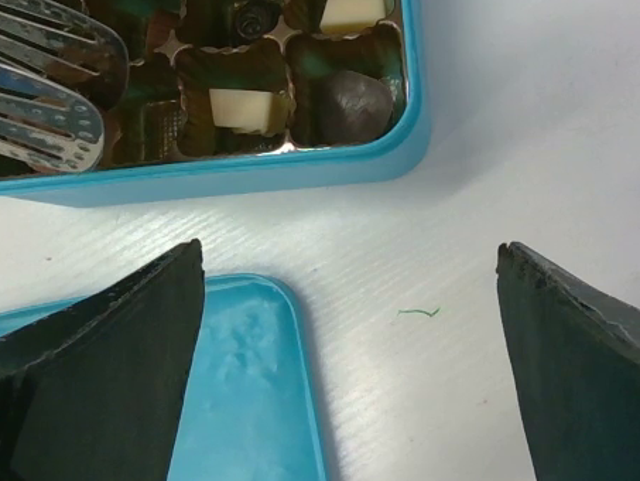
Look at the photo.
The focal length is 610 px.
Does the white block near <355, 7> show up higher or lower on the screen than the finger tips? Higher.
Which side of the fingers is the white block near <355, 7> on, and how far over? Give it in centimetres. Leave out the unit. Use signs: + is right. 0.2
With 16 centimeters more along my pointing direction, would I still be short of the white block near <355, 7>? No.
